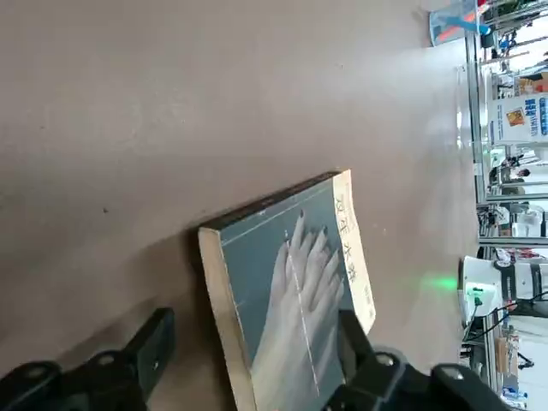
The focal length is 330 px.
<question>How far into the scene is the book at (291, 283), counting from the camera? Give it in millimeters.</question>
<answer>216</answer>
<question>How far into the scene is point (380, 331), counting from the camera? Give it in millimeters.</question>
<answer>437</answer>
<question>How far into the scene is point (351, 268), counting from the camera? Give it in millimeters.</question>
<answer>316</answer>
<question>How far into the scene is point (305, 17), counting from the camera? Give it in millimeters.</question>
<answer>300</answer>
